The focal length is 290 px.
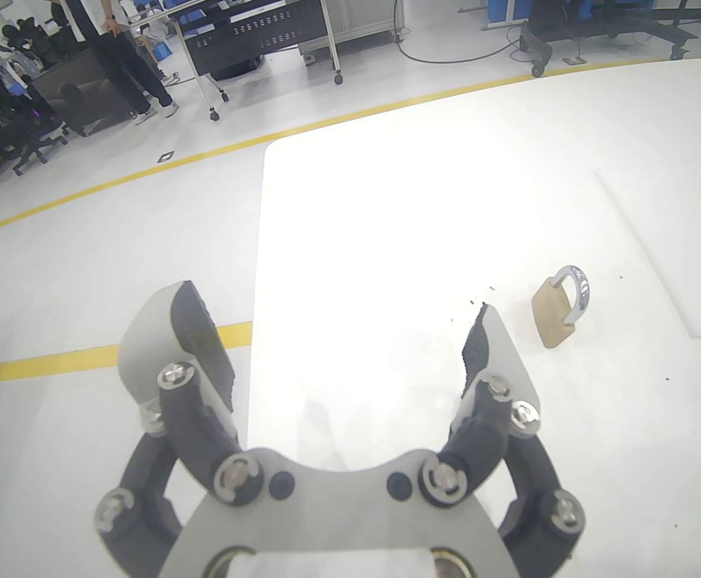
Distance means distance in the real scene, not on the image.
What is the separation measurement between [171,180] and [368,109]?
4.789ft

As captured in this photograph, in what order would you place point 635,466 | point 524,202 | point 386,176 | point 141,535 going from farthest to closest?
point 386,176 > point 524,202 > point 635,466 > point 141,535

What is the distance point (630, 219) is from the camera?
0.265 meters

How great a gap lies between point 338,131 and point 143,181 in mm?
2260

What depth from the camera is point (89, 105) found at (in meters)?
2.771

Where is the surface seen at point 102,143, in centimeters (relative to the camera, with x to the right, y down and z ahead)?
(-252.1, -148.7, 268.0)

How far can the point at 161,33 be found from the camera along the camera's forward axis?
3.929m

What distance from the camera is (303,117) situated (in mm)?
2039

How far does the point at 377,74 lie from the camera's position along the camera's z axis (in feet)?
7.215

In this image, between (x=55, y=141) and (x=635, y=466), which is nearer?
(x=635, y=466)

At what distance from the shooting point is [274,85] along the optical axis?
2.510 metres

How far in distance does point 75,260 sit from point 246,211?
3.861 ft

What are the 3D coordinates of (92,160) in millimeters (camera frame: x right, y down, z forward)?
(-2441, -1216, 2491)

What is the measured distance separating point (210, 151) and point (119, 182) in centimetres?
79.1

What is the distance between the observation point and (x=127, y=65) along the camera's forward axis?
243.8 centimetres

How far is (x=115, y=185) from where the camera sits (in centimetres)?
209.7

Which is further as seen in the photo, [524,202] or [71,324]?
[71,324]

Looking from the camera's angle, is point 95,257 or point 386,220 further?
point 95,257

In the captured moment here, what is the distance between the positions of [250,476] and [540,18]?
105.51 inches

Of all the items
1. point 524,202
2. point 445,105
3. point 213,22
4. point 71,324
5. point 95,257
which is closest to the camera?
point 524,202

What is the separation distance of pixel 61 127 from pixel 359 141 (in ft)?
16.187

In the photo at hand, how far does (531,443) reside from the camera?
3.19 inches

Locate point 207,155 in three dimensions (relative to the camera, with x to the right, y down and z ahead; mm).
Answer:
(-1049, -982, 2027)
